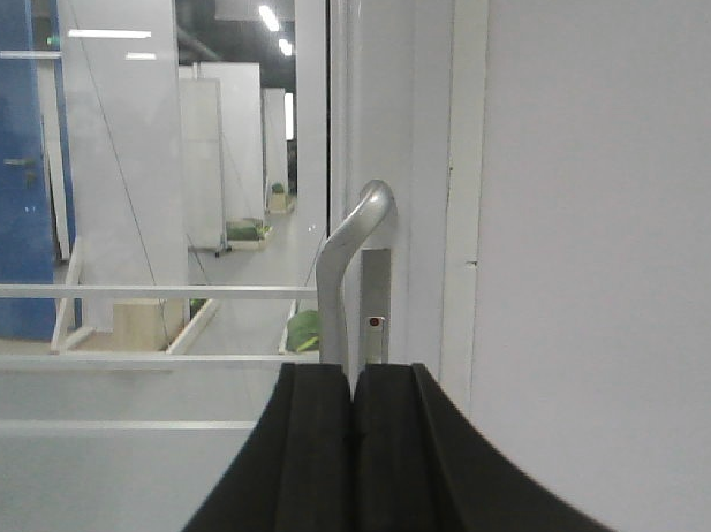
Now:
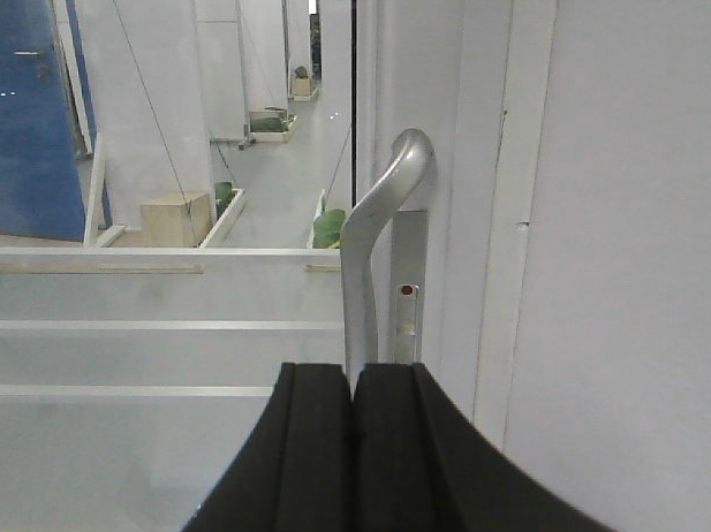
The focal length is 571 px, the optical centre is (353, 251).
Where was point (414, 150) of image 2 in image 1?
[377, 194]
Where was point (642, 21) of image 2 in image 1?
[552, 99]
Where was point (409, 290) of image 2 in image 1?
[376, 322]
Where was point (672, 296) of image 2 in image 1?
[600, 325]
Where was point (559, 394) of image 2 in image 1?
[513, 423]
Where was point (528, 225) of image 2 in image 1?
[476, 264]
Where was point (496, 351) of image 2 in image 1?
[455, 381]
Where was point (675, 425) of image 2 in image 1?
[618, 450]
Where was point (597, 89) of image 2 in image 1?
[522, 152]
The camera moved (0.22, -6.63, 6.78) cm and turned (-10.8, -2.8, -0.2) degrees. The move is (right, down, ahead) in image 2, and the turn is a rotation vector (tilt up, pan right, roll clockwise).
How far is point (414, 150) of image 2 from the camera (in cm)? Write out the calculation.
Same point in image 1: (377, 194)
Lens distortion: small
With the camera's turn undone = (377, 194) rotated by (10.8, 2.8, 0.2) degrees = (407, 82)
Disparity in y = 82 - 150 = -68 px
Pixels from centre = 82 - 251 = -169 px
Depth = (focal length * move down - pixels from centre * move ahead) / disparity = (571 * (-6.63) - (-169) * 6.78) / (-68) = (-3785.73 - (-1145.82)) / (-68) = -2639.91 / (-68) = 38.8 cm
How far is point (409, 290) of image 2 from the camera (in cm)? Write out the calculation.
Same point in image 1: (376, 322)
Lens distortion: small
With the camera's turn undone = (376, 322) rotated by (10.8, 2.8, 0.2) degrees = (404, 214)
Disparity in y = 214 - 290 = -76 px
Pixels from centre = 214 - 251 = -37 px
Depth = (focal length * move down - pixels from centre * move ahead) / disparity = (571 * (-6.63) - (-37) * 6.78) / (-76) = (-3785.73 - (-250.86)) / (-76) = -3534.87 / (-76) = 46.5 cm
